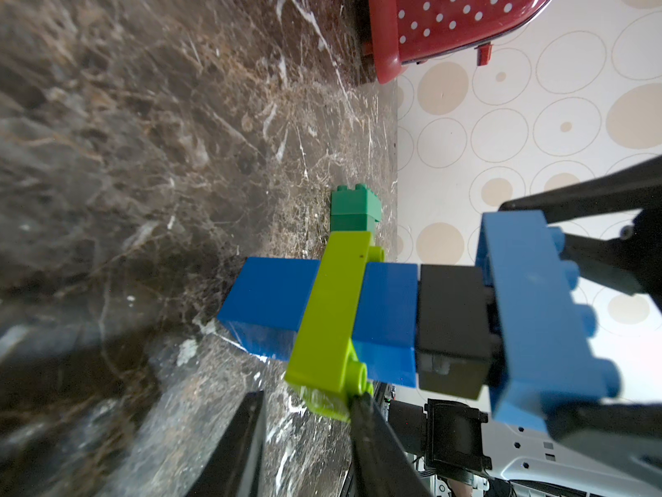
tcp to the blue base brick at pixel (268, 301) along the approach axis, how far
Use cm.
3.0 cm.
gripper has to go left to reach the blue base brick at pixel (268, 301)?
Yep.
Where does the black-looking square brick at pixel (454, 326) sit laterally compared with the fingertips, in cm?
Right 4.5 cm.
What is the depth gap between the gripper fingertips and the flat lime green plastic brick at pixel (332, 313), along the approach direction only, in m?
0.016 m.
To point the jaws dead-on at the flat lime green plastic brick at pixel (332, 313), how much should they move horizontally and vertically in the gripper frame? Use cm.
Right 0.9 cm, up 2.4 cm.
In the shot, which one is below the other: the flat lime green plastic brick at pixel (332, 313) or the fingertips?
The fingertips.
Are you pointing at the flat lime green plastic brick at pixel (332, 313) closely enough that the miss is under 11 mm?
Nope.
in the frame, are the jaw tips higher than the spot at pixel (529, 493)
Yep.
